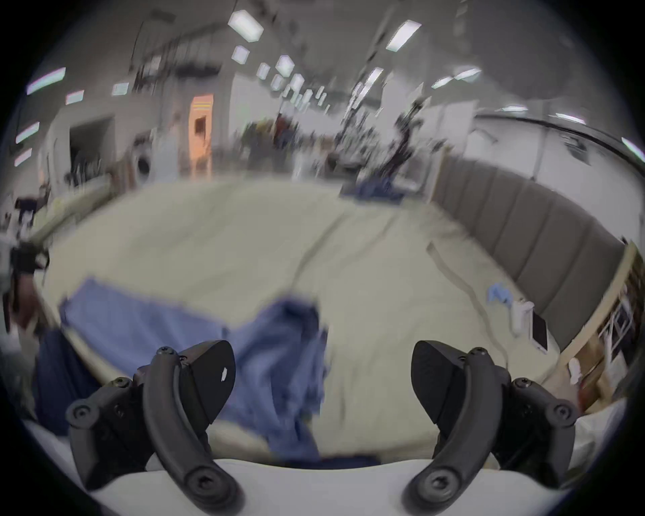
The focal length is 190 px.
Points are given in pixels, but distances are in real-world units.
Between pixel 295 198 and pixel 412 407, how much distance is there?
0.780 m

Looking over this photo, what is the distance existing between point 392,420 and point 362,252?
0.376m

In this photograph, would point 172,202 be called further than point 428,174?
No

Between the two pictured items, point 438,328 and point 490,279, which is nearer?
point 438,328

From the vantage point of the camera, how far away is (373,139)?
3.755m

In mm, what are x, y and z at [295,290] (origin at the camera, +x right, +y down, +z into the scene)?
(-50, 58, 345)

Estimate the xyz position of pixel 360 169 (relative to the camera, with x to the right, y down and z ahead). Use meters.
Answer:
(0.898, -2.072, 4.085)

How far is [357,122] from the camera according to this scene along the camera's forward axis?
137.54 inches

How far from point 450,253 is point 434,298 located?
283mm

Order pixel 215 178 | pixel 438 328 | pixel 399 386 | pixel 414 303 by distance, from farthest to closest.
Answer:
pixel 215 178 > pixel 414 303 > pixel 438 328 > pixel 399 386

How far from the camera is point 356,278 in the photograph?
39.5cm

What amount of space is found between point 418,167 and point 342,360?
4.266 meters

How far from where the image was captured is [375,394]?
201 mm

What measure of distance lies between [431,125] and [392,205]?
11.095 feet

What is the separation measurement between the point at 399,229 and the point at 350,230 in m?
0.198

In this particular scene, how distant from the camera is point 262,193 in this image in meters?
0.795

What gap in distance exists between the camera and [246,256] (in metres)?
0.406

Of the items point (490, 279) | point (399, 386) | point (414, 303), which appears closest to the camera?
point (399, 386)

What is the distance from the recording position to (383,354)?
254 millimetres

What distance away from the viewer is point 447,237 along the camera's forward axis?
0.650 metres

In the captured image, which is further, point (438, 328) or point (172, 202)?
point (172, 202)

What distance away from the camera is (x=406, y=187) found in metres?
2.407

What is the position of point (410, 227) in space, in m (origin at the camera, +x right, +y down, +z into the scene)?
(0.331, -0.115, 0.669)
